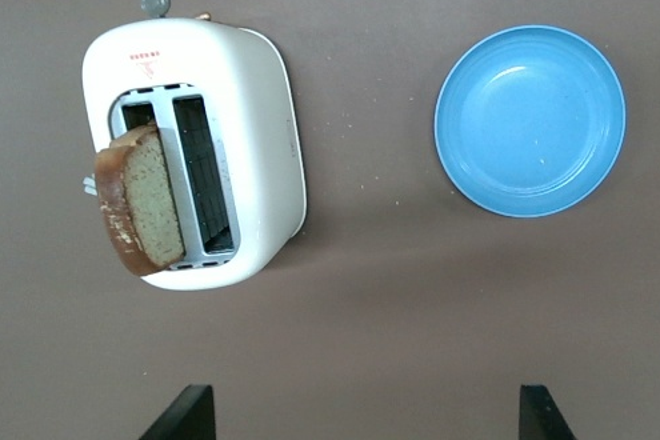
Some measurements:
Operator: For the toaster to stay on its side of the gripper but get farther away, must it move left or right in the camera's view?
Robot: left
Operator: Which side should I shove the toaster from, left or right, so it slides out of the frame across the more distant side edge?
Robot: left
